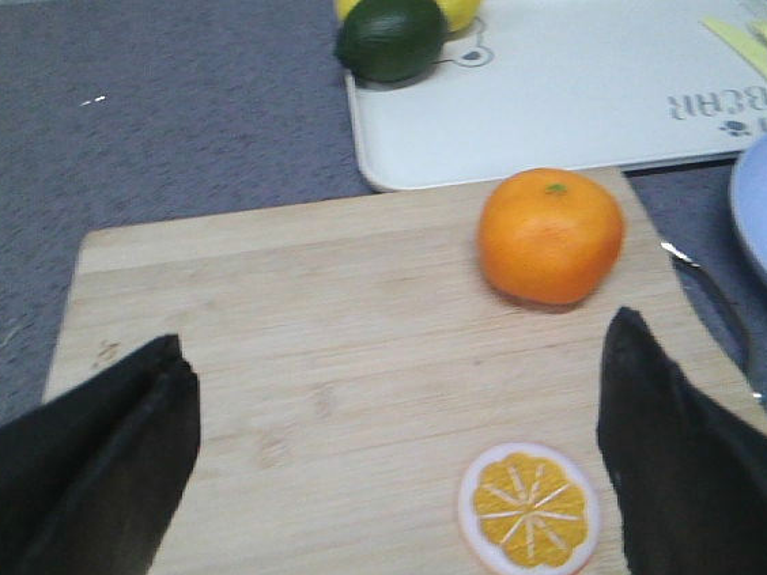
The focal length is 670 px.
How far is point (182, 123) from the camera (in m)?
0.497
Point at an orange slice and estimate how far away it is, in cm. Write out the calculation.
Position in the image: (528, 506)
Opposite edges: (458, 514), (599, 514)
Span in the image = 599 - 458 = 141 px
Actual span: about 5.7 cm
Distance from the camera = focal length * actual span / span in the image = 670 * 5.7 / 141 = 27.1 cm
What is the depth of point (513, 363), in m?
0.329
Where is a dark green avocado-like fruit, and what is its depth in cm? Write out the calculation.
Position in the image: (395, 30)
Opposite edges: (346, 19), (440, 50)
Span in the image = sqrt((440 - 346)^2 + (50 - 19)^2) = 99 px
Actual span: about 7.4 cm
Distance from the camera = focal length * actual span / span in the image = 670 * 7.4 / 99 = 50.1 cm
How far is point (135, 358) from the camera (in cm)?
9.3
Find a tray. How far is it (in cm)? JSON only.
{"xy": [582, 74], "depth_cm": 53.9}
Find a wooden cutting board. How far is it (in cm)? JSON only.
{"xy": [358, 359], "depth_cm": 33.0}
